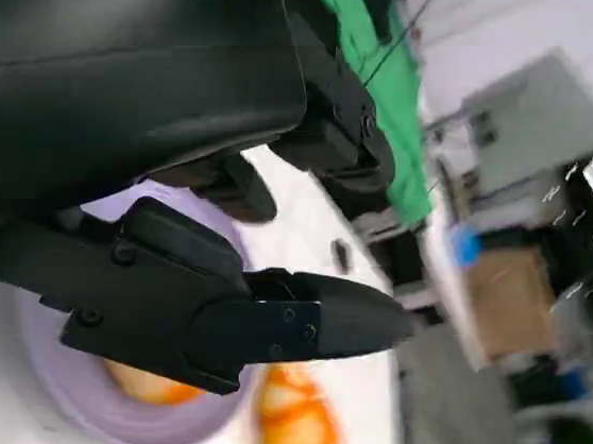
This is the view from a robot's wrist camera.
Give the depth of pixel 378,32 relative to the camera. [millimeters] It's 1012 mm away.
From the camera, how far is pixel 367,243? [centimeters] The camera is 95.6 cm from pixel 367,243.
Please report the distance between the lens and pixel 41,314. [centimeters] The depth is 22.0 cm.
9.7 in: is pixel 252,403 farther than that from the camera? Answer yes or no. yes
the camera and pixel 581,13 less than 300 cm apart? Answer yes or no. yes
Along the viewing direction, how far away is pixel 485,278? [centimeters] 131.0 cm.
